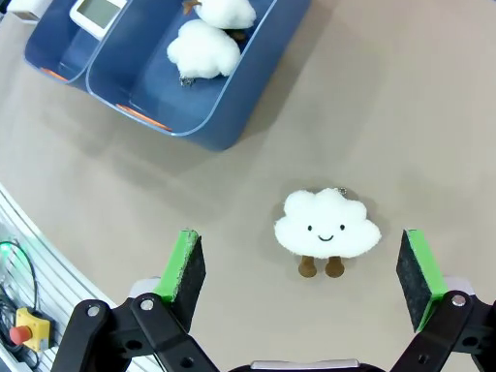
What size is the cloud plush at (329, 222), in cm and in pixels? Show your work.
True span ~ 9.6 cm
Edge pixels: (275, 225), (370, 221)
Apparent span = sqrt((370 - 275)**2 + (225 - 221)**2) = 95 px
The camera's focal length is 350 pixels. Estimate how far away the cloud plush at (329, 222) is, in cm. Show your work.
Distance from the camera = focal length * true span / apparent span = 350 * 9.6 / 95 = 35.4 cm
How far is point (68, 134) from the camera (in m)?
0.489
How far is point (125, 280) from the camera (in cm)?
40.9
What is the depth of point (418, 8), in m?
0.415
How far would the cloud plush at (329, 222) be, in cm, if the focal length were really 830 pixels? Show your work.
Distance from the camera = focal length * true span / apparent span = 830 * 9.6 / 95 = 83.9 cm
